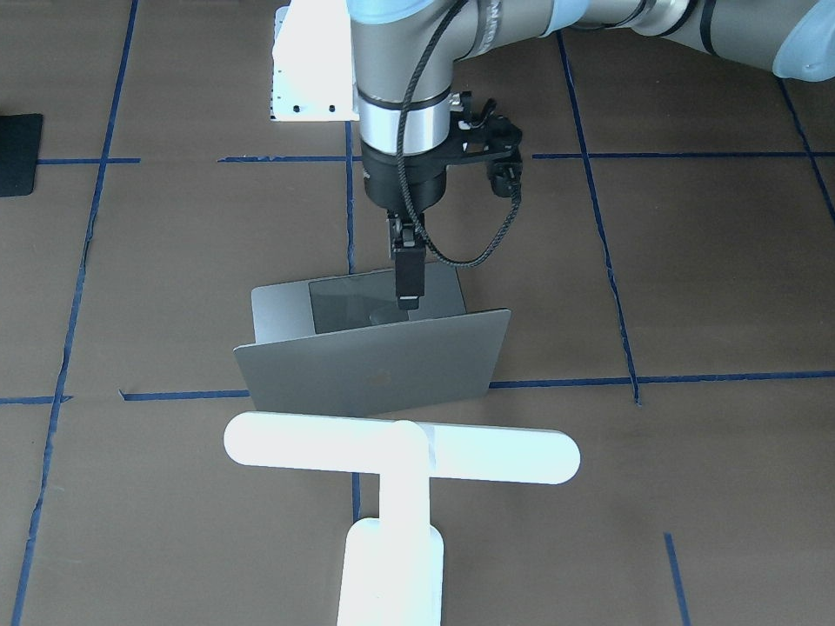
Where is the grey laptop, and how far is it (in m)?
(392, 341), 0.664 m
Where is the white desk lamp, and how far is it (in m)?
(392, 567), 0.422 m
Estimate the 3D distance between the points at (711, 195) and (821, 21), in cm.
44.7
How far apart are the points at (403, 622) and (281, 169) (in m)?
0.750
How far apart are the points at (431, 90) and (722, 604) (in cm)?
71.6
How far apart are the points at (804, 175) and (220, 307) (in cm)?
99.0
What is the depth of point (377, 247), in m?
0.928
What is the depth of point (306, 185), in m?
0.971
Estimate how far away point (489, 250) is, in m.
0.930
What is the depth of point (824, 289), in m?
0.932
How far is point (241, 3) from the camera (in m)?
1.130
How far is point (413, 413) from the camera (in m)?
0.824
